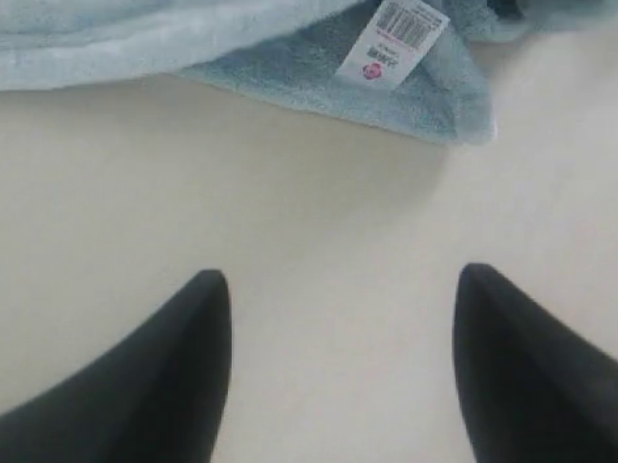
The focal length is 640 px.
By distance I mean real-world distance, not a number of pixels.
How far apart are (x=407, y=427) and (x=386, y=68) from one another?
0.150m

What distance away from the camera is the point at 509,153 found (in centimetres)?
31.3

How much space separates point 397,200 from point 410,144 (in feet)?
0.099

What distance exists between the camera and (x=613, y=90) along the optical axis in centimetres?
34.3

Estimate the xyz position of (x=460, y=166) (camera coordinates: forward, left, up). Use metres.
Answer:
(0.303, -0.072, 0.031)

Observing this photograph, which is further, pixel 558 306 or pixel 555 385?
pixel 558 306

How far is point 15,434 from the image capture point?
67 millimetres

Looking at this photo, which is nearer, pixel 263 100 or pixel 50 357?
pixel 50 357

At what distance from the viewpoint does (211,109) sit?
27.9 cm

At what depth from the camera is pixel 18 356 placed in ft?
0.767

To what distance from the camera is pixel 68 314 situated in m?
0.241

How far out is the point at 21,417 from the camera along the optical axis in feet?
0.233

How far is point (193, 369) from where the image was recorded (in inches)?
3.74

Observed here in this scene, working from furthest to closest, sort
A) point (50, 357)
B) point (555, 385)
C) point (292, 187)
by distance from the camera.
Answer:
point (292, 187) → point (50, 357) → point (555, 385)

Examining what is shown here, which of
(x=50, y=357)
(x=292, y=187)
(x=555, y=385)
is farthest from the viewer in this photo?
(x=292, y=187)

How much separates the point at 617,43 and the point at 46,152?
0.999 feet

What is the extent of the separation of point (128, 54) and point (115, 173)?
49 millimetres

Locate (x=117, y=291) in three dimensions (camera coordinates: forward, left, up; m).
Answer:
(0.248, 0.071, -0.022)

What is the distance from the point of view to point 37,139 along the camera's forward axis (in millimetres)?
256

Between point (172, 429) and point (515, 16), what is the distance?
0.884 ft

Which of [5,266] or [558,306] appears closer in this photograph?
[5,266]

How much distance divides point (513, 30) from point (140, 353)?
0.900 feet

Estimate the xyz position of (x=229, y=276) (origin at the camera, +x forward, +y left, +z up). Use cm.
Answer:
(26.0, 3.1, -1.8)
